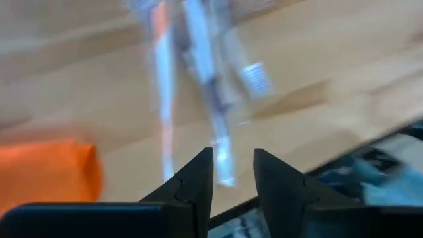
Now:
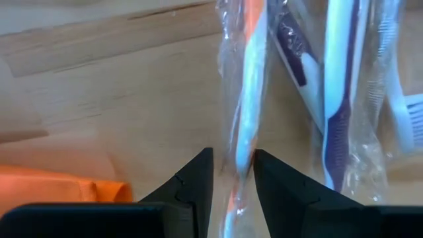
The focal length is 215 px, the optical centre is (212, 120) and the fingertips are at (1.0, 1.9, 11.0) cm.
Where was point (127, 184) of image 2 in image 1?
[93, 146]
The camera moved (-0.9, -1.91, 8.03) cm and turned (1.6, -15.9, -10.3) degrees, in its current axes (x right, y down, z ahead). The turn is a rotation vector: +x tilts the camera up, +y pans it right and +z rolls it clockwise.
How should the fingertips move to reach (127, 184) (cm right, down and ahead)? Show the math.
Match in image 1: (93, 146)
Lens distortion: small
Without the rotation = (93, 146) rotated by (-1.6, 15.9, 10.3) degrees = (159, 135)
Shift in y = 135 - 184 = -49 px
Pixels from centre = 135 - 120 = 15 px
Depth = (focal length * move down - pixels from centre * move ahead) / shift = (215 * (-1.91) - 15 * 8.03) / (-49) = (-410.65 - 120.45) / (-49) = -531.1 / (-49) = 10.8 cm
Right of the camera = (x - centre x) * depth / focal length = (127 - 212) * 10.8 / 215 = -4.3 cm
Down from the camera = (y - centre y) * depth / focal length = (184 - 120) * 10.8 / 215 = 3.2 cm
From the fingertips = (right, down, depth) - fingertips = (-4.3, 3.2, 10.8) - (1.0, 1.9, 11.0) = (-5.3, 1.3, -0.2) cm
Between the fingers? no
